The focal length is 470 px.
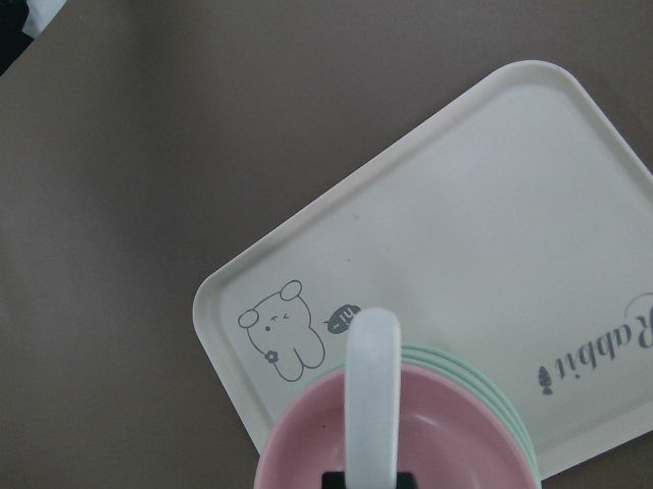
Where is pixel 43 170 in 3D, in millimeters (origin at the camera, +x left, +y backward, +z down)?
(257, -426, -66)

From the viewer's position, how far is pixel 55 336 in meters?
0.42

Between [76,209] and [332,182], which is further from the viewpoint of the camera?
[76,209]

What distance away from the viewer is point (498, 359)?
29.4cm

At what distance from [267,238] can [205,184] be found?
7.1cm

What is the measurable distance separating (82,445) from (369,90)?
376 mm

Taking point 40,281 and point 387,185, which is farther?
point 40,281

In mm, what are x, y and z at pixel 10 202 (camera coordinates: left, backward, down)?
(296, -440, -38)

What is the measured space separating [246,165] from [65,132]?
0.19m

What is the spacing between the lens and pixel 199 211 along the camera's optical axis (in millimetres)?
370

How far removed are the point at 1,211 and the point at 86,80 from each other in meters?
0.15

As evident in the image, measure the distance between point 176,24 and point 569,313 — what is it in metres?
0.36

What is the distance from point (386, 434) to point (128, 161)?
345mm

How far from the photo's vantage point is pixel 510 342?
292mm

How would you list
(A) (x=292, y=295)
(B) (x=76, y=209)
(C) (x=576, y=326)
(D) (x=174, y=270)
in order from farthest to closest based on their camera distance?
(B) (x=76, y=209), (D) (x=174, y=270), (A) (x=292, y=295), (C) (x=576, y=326)

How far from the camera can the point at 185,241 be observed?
1.225 feet

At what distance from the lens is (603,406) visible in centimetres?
27.5

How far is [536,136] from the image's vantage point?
29.1cm

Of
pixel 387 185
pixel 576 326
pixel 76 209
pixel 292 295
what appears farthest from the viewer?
pixel 76 209

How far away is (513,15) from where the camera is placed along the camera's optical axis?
30.1 centimetres

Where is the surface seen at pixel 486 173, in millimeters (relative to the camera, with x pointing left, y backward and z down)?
(-101, -300, -44)

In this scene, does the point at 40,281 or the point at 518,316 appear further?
the point at 40,281

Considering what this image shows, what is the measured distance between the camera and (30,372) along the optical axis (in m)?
0.42
